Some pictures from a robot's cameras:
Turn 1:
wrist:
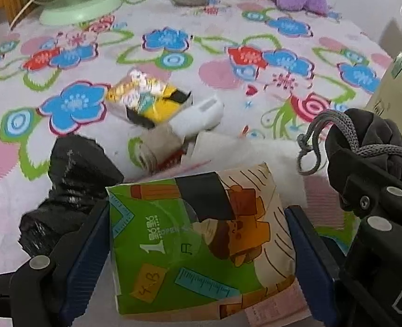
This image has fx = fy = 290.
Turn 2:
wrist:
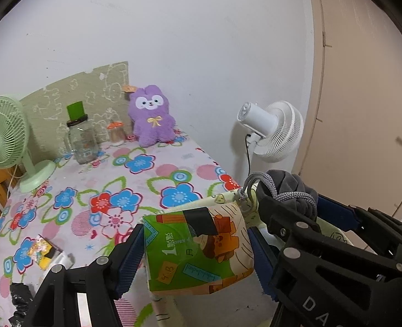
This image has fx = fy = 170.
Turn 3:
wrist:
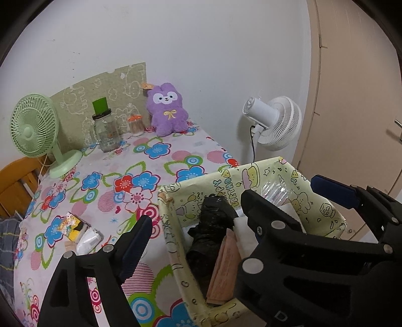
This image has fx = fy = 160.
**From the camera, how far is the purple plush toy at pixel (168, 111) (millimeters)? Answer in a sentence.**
Seen from the camera, the purple plush toy at pixel (168, 111) lies at a depth of 499 millimeters.

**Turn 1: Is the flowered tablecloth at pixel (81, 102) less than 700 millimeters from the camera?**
Yes.

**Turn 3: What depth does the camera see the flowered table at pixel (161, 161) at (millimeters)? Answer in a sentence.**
Relative to the camera, the flowered table at pixel (161, 161) sits at a depth of 404 millimeters.

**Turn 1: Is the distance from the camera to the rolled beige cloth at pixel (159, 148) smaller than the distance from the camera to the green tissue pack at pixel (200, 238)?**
No.

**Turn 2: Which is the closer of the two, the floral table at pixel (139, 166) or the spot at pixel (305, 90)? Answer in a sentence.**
Between the spot at pixel (305, 90) and the floral table at pixel (139, 166), the nearer to the camera turns out to be the floral table at pixel (139, 166).

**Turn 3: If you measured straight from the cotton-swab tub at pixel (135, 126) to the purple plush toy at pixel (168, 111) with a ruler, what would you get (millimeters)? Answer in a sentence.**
The straight-line distance between the cotton-swab tub at pixel (135, 126) and the purple plush toy at pixel (168, 111) is 141 millimeters.

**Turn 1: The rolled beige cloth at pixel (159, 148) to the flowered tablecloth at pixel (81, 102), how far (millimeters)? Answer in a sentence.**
The flowered tablecloth at pixel (81, 102) lies at a distance from the rolled beige cloth at pixel (159, 148) of about 132 millimeters.

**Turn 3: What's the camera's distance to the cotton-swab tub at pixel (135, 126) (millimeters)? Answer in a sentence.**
The depth at the cotton-swab tub at pixel (135, 126) is 526 millimeters.

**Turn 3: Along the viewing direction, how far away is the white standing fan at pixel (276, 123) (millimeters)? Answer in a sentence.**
The white standing fan at pixel (276, 123) sits 623 millimeters from the camera.

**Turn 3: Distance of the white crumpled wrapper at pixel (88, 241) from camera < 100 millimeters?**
No.

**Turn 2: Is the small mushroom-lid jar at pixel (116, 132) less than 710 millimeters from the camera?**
Yes.

